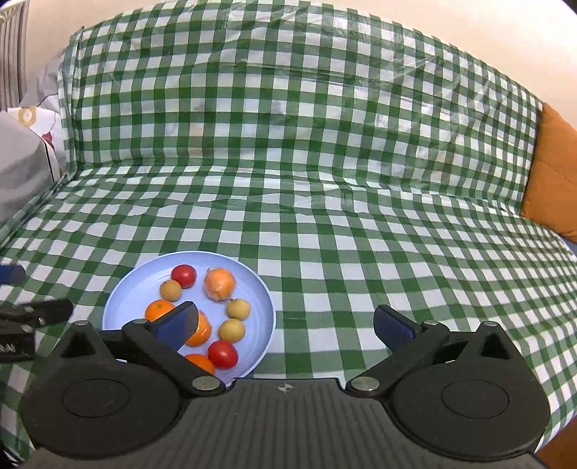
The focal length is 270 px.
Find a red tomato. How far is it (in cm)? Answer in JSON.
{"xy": [223, 354], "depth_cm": 23.9}
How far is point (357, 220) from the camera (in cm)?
49.1
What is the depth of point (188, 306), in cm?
12.0
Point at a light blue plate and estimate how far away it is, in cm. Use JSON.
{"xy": [135, 292], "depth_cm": 29.8}
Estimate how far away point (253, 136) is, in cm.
57.7
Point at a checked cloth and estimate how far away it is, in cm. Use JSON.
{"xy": [345, 153], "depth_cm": 61.1}
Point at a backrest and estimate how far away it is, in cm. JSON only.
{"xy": [327, 93], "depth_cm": 54.1}
